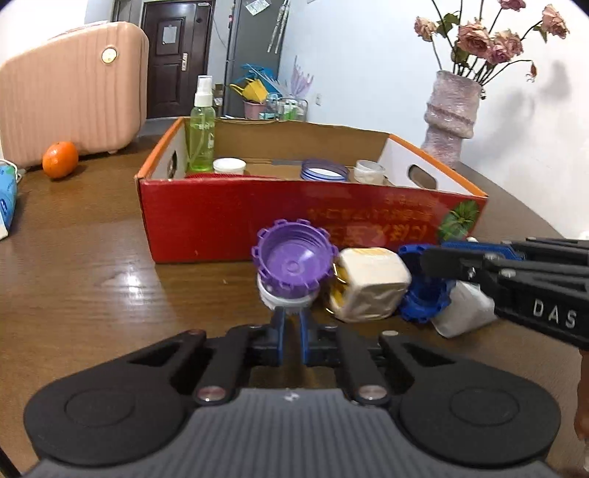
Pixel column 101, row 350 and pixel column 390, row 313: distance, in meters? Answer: approx. 0.192 m
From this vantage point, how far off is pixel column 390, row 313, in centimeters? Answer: approx. 18.0 cm
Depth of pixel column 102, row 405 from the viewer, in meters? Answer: approx. 0.045 m
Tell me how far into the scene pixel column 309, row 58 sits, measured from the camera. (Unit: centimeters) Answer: approx. 178.2 cm
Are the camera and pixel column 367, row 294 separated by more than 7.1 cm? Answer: yep
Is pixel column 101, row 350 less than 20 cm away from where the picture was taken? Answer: yep
